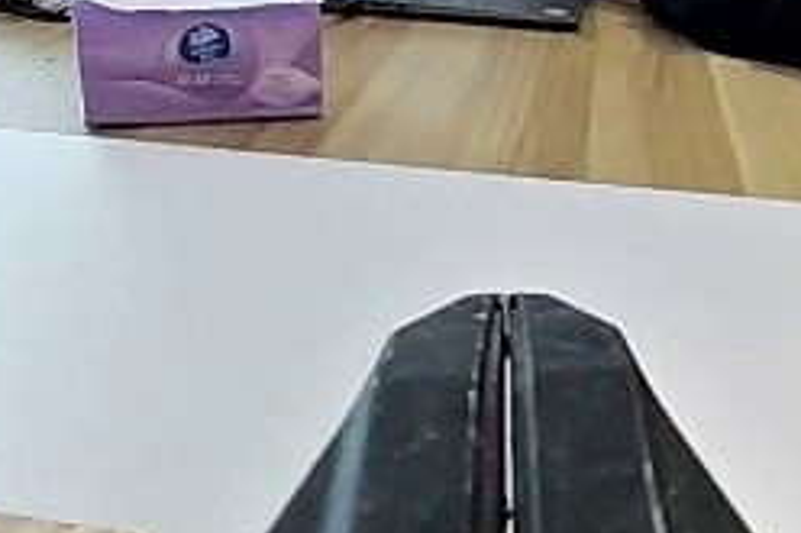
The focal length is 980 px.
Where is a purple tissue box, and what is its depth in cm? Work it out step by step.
Position in the image: (172, 43)
Edge pixels: (79, 48), (321, 48)
Apparent size = 321 − 79 = 242 px
Real size ≈ 12.1 cm
Depth = focal length × real size ÷ apparent size = 980 × 12.1 ÷ 242 = 49.0 cm
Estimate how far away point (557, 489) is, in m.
0.067
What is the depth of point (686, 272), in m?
0.379
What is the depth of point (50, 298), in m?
0.335
